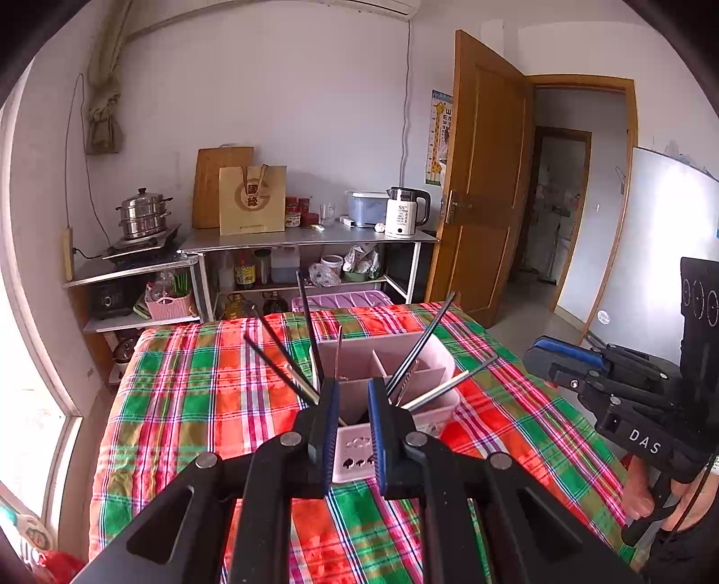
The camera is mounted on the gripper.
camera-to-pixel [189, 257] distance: 37.7 in
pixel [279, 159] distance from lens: 51.0 in
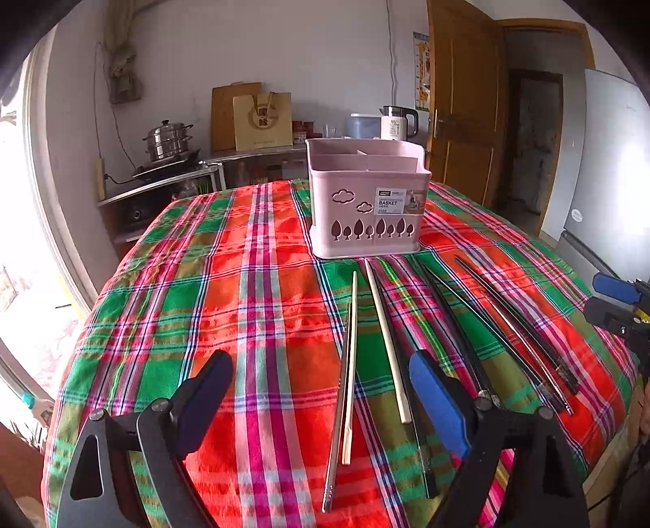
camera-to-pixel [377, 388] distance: 6.8 in
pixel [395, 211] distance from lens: 11.3 in
